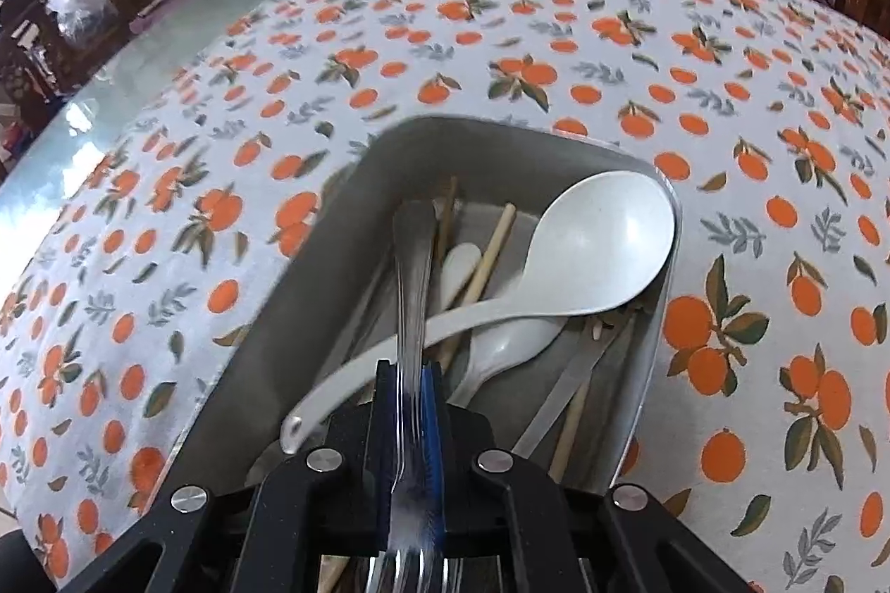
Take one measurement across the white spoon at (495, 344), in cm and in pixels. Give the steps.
True size ≈ 1.8 cm
Edges: (483, 328), (512, 367)
Apparent size = sqrt((512 - 483)^2 + (367 - 328)^2) = 49 px
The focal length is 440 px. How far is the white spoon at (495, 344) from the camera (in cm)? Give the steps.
Distance from the camera = focal length * true size / apparent size = 440 * 1.8 / 49 = 16.2 cm
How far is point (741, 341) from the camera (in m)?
0.145
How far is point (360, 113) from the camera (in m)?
0.279
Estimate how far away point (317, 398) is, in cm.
15.4
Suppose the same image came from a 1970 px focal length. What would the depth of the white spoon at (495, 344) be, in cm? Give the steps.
Distance from the camera = focal length * true size / apparent size = 1970 * 1.8 / 49 = 72.4 cm
